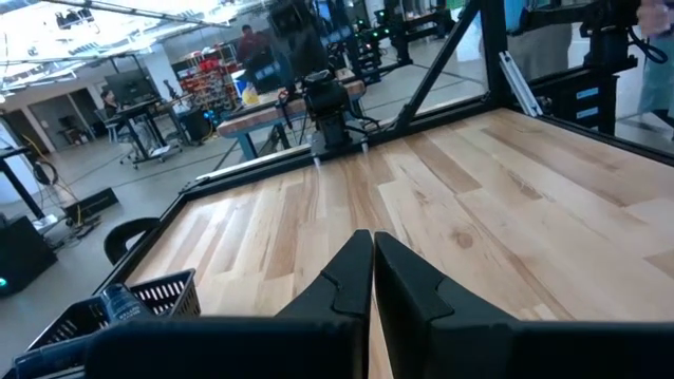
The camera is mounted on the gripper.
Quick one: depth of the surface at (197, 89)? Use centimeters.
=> 439.2 cm
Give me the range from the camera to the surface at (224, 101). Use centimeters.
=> 449.0 cm
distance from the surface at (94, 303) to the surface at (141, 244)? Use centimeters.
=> 22.5 cm
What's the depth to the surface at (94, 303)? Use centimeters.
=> 38.1 cm
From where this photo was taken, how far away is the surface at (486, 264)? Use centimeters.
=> 32.9 cm
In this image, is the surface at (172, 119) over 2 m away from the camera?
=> yes
